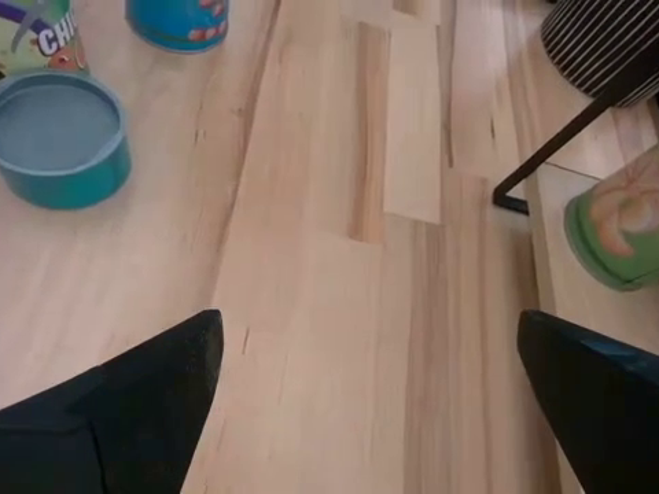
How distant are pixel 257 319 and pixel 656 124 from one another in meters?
0.441

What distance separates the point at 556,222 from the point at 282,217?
0.553 ft

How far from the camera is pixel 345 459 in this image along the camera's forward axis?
0.731ft

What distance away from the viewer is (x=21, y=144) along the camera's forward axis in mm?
216

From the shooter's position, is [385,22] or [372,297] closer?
[372,297]

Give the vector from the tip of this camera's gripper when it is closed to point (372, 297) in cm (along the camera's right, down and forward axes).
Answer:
(1.3, 1.1, 15.6)

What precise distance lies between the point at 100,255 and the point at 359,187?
158mm

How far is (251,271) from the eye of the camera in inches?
9.84

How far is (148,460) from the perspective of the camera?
0.072 metres

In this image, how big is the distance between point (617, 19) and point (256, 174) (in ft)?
1.086

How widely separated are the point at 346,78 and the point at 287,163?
95 millimetres

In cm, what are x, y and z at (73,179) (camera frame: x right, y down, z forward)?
(-12.2, -3.2, 21.3)

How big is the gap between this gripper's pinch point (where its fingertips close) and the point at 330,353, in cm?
14.0

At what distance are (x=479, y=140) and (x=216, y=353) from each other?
1.003 ft

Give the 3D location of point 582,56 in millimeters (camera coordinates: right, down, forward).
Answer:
(230, -173, 399)

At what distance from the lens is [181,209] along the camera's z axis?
253 mm

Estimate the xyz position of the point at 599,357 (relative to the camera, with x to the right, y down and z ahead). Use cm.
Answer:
(4.8, 2.0, 7.8)

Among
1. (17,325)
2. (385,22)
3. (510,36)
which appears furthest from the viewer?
(510,36)

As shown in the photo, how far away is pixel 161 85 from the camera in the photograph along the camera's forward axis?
0.284 m

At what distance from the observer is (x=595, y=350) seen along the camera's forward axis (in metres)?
0.080

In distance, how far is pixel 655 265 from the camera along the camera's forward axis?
0.765 feet

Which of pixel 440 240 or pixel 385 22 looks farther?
pixel 385 22

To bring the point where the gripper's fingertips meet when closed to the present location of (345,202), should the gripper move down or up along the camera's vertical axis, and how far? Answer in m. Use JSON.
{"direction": "up", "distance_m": 0.048}

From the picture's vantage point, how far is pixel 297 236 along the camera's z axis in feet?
0.876

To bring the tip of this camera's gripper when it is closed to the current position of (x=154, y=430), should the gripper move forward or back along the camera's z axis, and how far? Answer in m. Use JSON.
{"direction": "back", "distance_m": 0.035}

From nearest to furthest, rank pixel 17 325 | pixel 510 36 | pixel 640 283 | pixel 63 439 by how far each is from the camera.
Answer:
1. pixel 63 439
2. pixel 17 325
3. pixel 640 283
4. pixel 510 36
